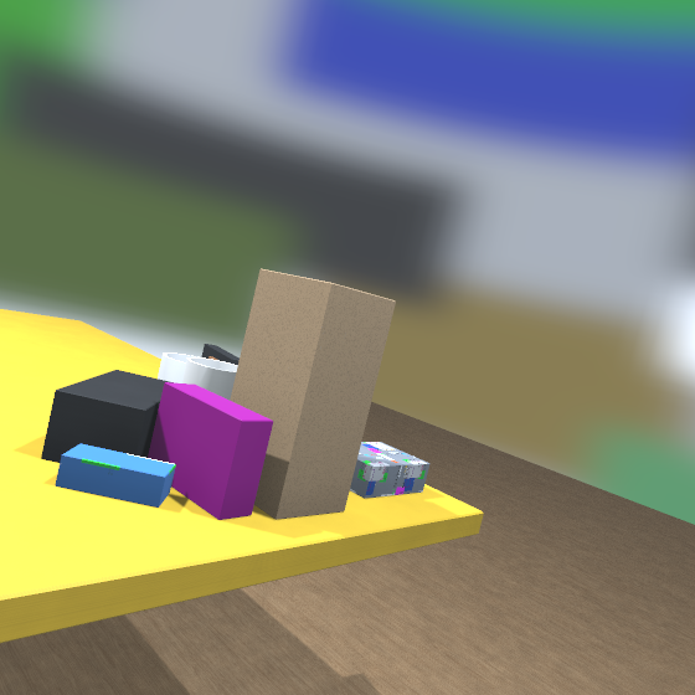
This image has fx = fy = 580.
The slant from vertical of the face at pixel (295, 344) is 0 degrees.
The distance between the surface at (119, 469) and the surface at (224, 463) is 8.5 cm.
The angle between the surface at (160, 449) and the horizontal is 90 degrees.
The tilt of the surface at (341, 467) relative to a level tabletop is 90 degrees.
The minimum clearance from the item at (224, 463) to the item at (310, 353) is 1.8 cm.
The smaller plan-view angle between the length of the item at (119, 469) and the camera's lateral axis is 3 degrees.
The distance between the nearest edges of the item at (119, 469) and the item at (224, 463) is 1.0 cm.
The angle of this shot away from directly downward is 86 degrees.
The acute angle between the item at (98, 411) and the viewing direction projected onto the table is 4 degrees.
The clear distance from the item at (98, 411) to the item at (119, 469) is 1.6 cm.
